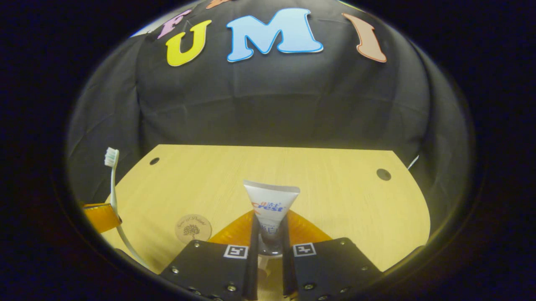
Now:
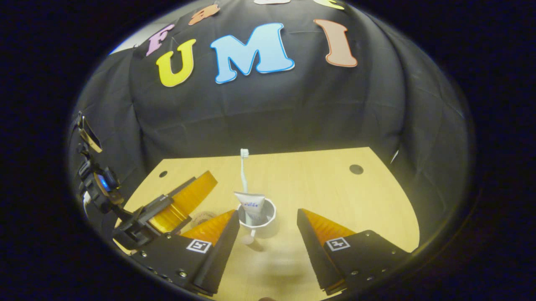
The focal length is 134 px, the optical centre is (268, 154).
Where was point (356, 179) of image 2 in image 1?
[384, 187]
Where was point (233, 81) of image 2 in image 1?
[248, 60]
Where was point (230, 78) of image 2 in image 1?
[245, 57]
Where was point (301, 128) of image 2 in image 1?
[323, 121]
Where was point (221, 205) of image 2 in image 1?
[218, 208]
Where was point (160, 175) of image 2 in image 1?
[150, 162]
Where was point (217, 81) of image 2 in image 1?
[230, 59]
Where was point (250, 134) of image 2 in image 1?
[263, 121]
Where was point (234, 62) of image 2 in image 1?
[252, 41]
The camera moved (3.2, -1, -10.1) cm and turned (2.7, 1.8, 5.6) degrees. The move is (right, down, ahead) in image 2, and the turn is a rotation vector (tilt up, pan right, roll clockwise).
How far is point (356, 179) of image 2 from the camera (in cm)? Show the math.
Same point in image 1: (384, 187)
Lens distortion: too large to triangulate
Depth by eye: about 35.5 cm
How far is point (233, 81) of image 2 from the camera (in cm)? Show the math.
Same point in image 1: (248, 60)
Lens distortion: too large to triangulate
Depth by eye: about 49.7 cm
